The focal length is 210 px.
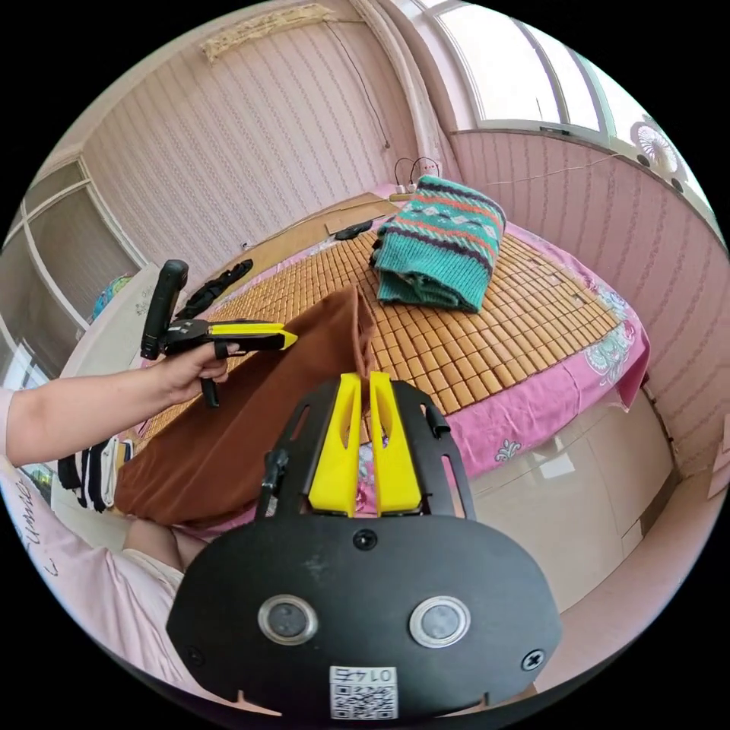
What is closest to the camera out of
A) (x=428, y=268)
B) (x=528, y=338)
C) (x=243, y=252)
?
(x=528, y=338)

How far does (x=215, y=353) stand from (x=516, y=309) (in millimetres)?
451

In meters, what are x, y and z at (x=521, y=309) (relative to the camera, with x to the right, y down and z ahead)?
(0.277, -0.113, 0.314)

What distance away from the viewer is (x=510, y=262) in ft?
1.269

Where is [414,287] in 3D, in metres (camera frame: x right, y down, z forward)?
(0.091, -0.164, 0.387)

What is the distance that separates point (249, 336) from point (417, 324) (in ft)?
0.904

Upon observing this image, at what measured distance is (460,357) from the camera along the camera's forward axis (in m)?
0.303

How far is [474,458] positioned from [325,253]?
0.768 m

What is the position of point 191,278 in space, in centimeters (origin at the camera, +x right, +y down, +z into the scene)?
(-152.2, -80.6, 136.4)

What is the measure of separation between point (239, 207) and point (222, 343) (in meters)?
1.688

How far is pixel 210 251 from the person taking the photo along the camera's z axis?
4.186 ft

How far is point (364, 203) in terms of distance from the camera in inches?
39.50

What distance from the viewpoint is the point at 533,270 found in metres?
0.353

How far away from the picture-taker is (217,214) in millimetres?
1089

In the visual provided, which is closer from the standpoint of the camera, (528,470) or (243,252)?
(528,470)

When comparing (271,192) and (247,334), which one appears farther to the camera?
(271,192)

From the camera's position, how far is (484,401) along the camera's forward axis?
259 mm

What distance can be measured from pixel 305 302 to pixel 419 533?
1.905 feet

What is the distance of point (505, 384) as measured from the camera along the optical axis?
0.843 feet

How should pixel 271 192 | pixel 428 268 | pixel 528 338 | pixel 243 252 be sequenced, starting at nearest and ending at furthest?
pixel 528 338 < pixel 428 268 < pixel 271 192 < pixel 243 252

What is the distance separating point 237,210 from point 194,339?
1691 mm

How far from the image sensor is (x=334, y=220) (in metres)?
0.949
